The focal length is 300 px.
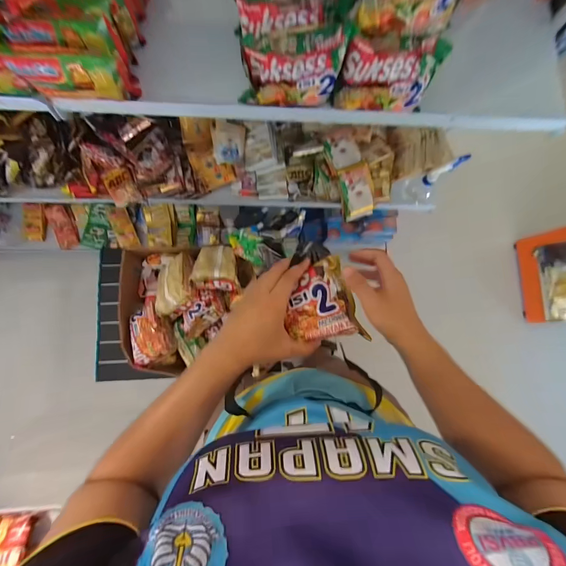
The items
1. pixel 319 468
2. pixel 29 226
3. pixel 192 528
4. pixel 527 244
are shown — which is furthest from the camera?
pixel 527 244

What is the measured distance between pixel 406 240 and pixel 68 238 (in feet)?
4.393

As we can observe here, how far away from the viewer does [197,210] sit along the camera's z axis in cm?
116.9

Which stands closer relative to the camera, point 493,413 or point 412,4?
point 493,413

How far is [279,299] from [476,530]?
0.245 meters

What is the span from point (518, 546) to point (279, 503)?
14.0 cm

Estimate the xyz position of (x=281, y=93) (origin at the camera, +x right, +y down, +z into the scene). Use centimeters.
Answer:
(-0.2, -29.1, 45.5)

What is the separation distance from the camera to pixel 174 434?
32.0 centimetres

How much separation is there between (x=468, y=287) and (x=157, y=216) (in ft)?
4.008

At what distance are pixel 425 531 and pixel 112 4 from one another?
66.6cm

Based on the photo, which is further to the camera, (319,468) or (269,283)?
(269,283)

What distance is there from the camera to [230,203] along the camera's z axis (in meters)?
0.882

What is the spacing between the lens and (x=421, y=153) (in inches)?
33.14

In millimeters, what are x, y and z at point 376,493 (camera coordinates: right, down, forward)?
(64, 145, 204)

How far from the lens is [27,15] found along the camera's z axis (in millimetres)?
382

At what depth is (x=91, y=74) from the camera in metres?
0.394

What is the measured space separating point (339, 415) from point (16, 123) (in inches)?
39.43

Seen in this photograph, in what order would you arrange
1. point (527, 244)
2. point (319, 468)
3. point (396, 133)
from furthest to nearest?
point (527, 244), point (396, 133), point (319, 468)

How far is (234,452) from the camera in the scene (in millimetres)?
240

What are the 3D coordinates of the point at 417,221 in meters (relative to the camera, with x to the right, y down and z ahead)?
(0.515, -0.236, 1.132)

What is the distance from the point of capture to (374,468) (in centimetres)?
22.0

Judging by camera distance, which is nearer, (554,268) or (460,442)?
(460,442)

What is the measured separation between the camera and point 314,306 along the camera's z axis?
14.30 inches
